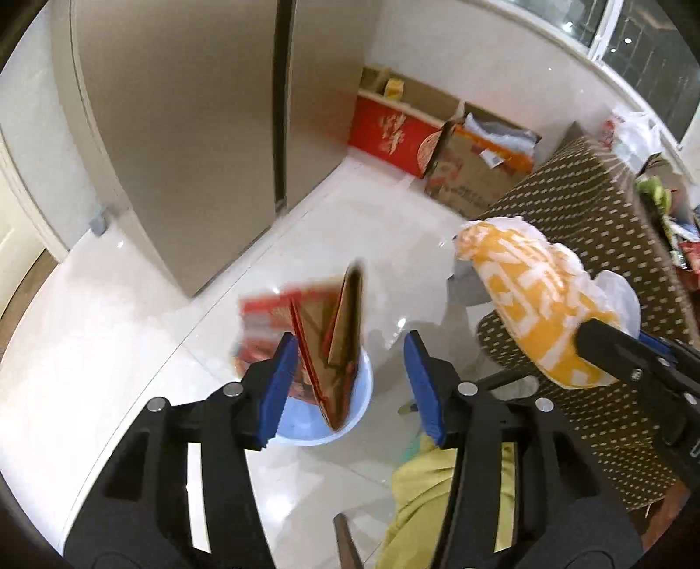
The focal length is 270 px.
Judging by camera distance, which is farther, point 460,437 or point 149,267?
point 149,267

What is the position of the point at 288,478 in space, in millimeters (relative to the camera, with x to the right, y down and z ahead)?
(-157, 522, 517)

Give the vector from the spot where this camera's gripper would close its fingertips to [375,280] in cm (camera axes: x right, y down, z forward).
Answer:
(7.9, -0.1, 74.7)

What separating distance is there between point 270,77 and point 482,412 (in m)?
0.683

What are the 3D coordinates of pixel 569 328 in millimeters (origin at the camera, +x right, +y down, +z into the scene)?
(94, 25, 87)

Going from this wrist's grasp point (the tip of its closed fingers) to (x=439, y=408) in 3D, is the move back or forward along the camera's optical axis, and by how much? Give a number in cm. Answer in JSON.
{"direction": "back", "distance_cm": 5.8}

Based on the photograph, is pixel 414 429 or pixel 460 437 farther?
pixel 414 429

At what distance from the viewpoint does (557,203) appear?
23.3 centimetres

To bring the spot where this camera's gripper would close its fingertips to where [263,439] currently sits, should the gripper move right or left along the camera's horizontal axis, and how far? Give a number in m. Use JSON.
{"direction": "left", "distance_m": 0.026}

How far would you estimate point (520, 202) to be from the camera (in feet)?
0.946

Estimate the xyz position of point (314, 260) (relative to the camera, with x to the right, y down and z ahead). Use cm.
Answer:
(-12.1, -3.3, 87.8)

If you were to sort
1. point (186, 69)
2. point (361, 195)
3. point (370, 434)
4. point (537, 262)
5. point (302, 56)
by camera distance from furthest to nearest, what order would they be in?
1. point (361, 195)
2. point (370, 434)
3. point (302, 56)
4. point (186, 69)
5. point (537, 262)

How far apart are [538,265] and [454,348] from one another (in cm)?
76.6

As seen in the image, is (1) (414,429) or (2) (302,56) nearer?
(2) (302,56)

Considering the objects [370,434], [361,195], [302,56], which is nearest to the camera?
[302,56]

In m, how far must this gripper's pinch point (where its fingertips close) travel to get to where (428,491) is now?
0.233

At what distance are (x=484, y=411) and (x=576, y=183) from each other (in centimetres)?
27.9

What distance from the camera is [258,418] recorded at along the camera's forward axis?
0.227ft

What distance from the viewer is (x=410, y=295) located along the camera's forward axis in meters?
0.869

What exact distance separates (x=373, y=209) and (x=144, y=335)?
938 mm

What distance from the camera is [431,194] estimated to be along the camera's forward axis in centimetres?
113.9

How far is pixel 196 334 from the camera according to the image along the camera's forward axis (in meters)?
0.670

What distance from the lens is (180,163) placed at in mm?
429

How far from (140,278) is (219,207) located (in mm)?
435

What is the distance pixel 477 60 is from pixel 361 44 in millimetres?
553

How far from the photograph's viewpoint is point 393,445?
1.987 ft

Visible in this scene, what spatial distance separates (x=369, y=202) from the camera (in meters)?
1.066
